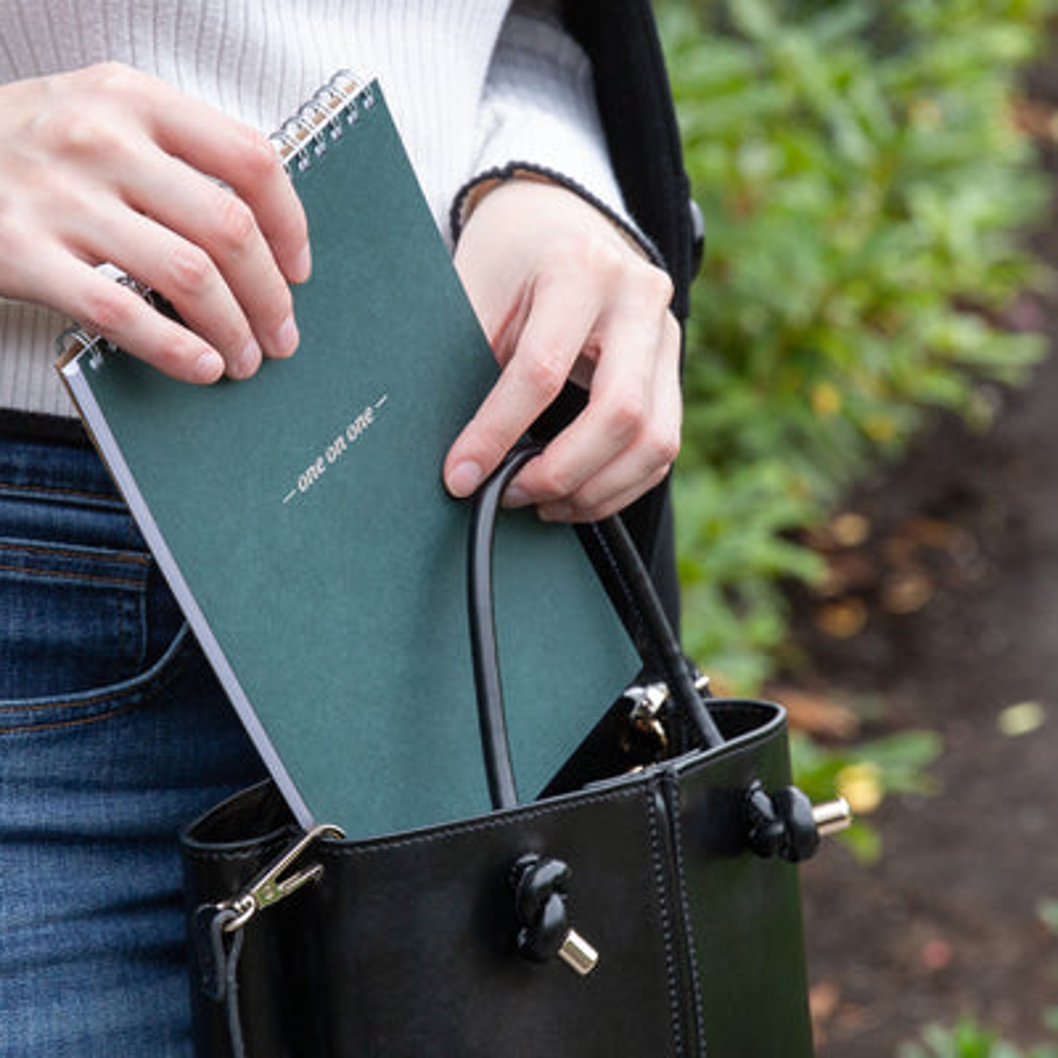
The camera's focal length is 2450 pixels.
- How far does the camera sit from the gold metal clasp located at (279,879)? Reply in plain English.
- 0.679 m or so.
- What's the grasp width for the green notepad located at (358,514)? Reply in plain English.
- The green notepad located at (358,514): about 0.117 m.
- From this vantage point, how far off is the green notepad located at (358,514)? Reply in plain English.
- It's about 0.707 m away.
- The gold metal clasp located at (279,879), the green notepad located at (358,514): bigger? Reply in plain English.
- The bigger one is the green notepad.
